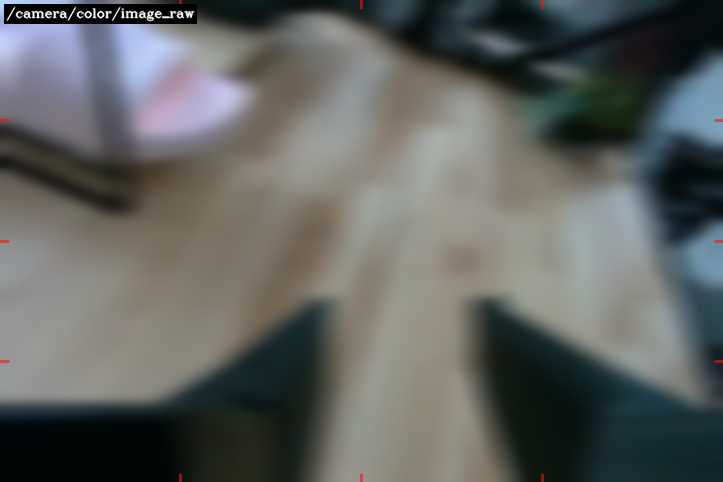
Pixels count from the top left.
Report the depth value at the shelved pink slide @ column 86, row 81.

26.3 cm.

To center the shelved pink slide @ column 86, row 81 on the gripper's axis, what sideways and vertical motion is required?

Left by 18.5 cm and up by 6.0 cm.

